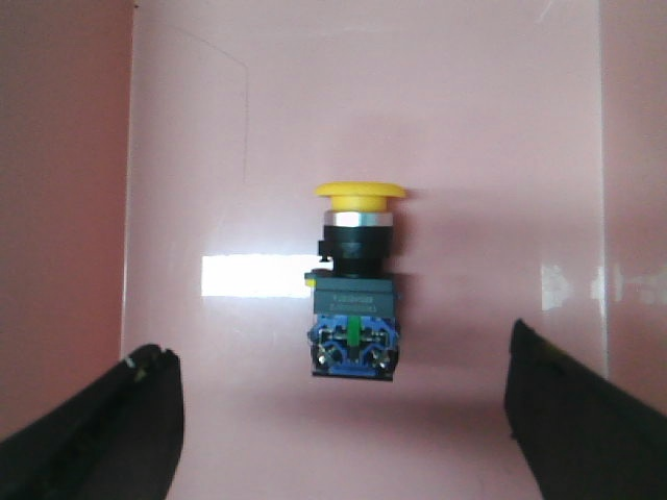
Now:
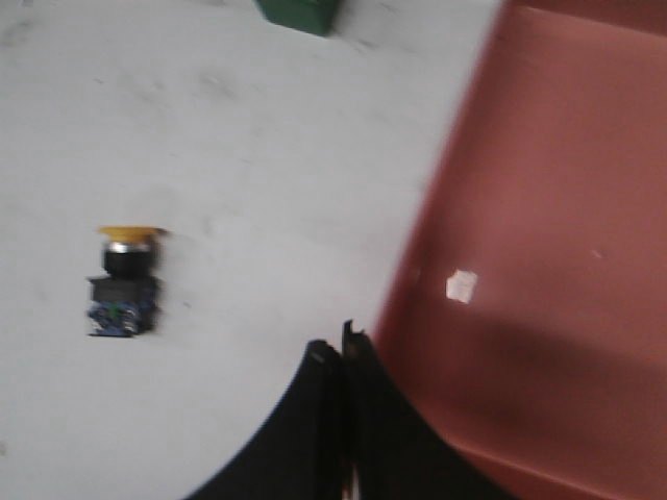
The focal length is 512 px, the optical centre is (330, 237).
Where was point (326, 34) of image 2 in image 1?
out of view
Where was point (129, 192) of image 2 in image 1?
out of view
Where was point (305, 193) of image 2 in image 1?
out of view
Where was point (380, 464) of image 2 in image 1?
on the gripper
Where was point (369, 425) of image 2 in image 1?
on the gripper
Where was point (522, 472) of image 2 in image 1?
out of view
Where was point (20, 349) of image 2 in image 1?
out of view
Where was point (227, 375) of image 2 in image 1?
out of view
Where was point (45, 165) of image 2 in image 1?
out of view
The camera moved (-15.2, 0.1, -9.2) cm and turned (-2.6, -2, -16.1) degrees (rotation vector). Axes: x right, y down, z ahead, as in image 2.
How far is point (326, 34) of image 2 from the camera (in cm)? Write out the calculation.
In image 1: out of view, so can't triangulate
Depth by eye ≈ 36.0 cm
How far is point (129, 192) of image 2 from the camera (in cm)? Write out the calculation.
In image 1: out of view, so can't triangulate
Depth by eye ≈ 37.6 cm
